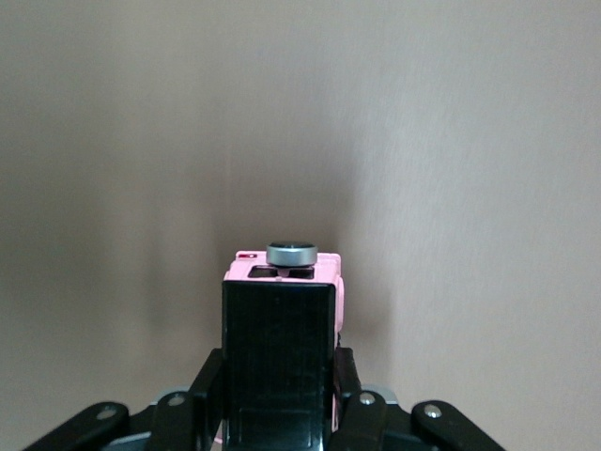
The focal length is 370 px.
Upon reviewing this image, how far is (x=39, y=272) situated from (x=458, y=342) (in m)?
0.217

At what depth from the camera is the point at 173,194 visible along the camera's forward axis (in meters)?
0.180

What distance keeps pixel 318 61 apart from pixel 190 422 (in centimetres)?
15.5

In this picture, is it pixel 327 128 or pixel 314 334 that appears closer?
pixel 314 334

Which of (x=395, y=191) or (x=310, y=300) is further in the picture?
(x=395, y=191)

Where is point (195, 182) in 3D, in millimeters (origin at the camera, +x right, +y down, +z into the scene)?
(-53, -23, 179)

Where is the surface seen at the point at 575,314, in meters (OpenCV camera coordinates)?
(0.130, 0.040, 0.172)

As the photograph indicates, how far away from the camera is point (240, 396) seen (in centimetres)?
13.6

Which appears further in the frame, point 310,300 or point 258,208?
point 258,208

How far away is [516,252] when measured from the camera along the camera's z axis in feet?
0.563

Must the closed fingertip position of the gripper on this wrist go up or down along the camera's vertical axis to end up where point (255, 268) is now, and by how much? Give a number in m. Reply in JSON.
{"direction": "up", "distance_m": 0.047}

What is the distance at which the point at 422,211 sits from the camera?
17.3 cm

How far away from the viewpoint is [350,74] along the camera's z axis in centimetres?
17.0

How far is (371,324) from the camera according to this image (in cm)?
17.9

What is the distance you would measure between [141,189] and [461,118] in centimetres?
15.8

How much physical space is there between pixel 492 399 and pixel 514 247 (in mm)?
76

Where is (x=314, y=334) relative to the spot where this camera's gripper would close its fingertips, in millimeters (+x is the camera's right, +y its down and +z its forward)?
(14, -24, -32)

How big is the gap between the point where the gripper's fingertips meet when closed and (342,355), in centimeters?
3.1

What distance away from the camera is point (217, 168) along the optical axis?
0.584 ft

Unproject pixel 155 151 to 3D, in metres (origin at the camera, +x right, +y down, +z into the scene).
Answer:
(-0.073, -0.038, 0.179)

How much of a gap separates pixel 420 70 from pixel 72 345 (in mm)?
223

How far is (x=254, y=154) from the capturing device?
17.6cm

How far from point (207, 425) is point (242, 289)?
0.154 feet

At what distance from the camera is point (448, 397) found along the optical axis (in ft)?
0.589

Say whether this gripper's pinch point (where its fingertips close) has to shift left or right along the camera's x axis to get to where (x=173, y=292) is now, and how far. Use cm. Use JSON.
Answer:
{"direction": "left", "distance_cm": 5.6}
